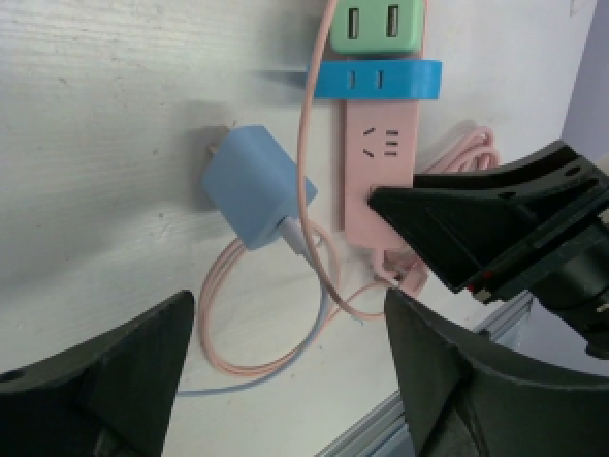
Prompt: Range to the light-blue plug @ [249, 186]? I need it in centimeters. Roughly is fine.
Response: 16 centimetres

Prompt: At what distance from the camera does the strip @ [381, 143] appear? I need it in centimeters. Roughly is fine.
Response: 23 centimetres

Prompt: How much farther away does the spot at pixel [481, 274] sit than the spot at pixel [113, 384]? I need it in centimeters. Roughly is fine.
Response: 14 centimetres

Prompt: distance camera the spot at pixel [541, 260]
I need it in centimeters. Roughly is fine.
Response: 20 centimetres

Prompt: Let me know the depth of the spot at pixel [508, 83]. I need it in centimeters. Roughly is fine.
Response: 39 centimetres

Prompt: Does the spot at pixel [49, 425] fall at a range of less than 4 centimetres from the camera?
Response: nope

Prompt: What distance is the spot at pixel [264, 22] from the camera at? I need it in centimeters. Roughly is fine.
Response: 19 centimetres

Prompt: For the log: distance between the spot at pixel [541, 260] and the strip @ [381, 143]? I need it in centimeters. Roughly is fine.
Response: 11 centimetres

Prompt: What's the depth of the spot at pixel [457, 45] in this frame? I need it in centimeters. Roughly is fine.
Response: 31 centimetres

